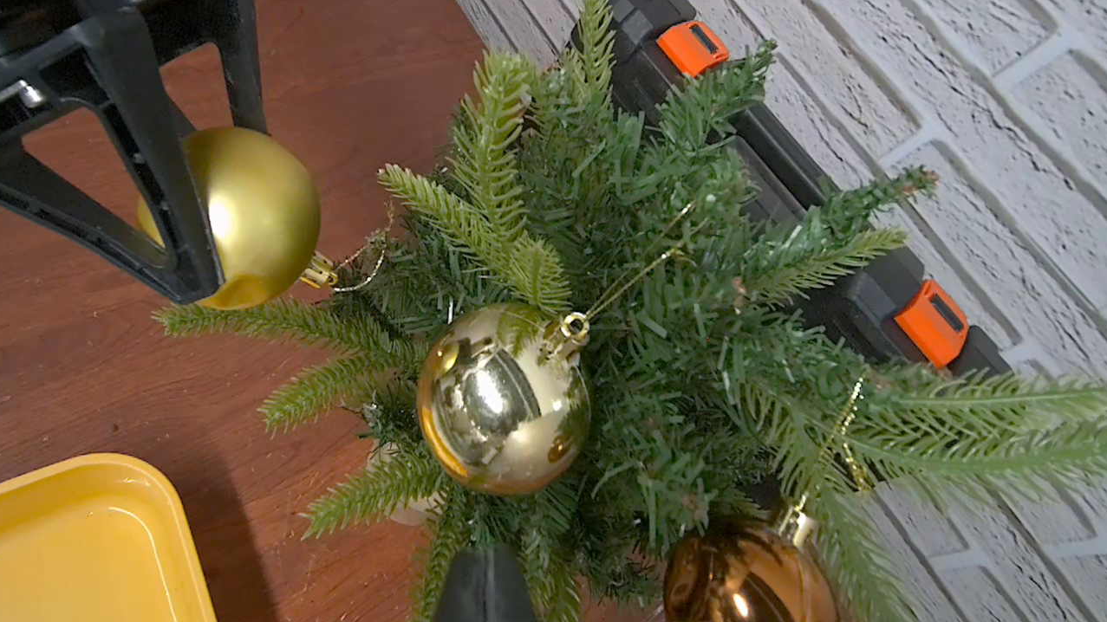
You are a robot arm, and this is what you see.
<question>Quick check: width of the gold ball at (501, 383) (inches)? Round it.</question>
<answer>2 inches.</answer>
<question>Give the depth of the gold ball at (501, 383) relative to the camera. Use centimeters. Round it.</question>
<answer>18 centimeters.</answer>
